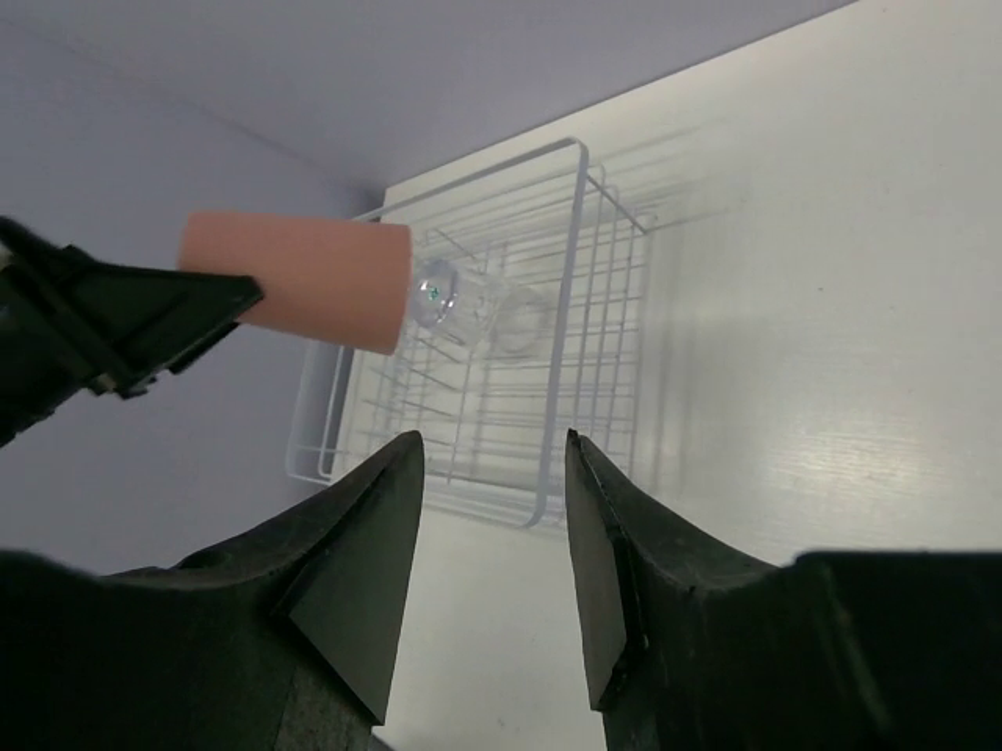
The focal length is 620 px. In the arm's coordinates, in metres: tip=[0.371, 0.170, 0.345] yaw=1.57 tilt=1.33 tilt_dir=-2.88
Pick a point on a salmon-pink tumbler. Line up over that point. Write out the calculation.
Salmon-pink tumbler: pixel (332, 277)
Spot straight below the gripper: (906, 532)
Gap right in the picture ≈ -0.192 m
Gap up in the picture ≈ 0.138 m
Picture right, in the arm's axes = (cos(yaw), sin(yaw)) = (cos(1.57), sin(1.57)) = (0.001, 1.000)
Picture up, in the arm's axes = (-sin(yaw), cos(yaw)) = (-1.000, 0.001)
Move = gap right * picture right + gap up * picture up = -0.192 * (0.001, 1.000) + 0.138 * (-1.000, 0.001) = (-0.138, -0.192) m
New position = tip + move = (0.371, 0.170) + (-0.138, -0.192) = (0.233, -0.022) m
Length of the move = sqrt((-0.138)^2 + (-0.192)^2) = 0.236 m
Lined up before the move (within 0.02 m)? 0.236 >= 0.02, so no
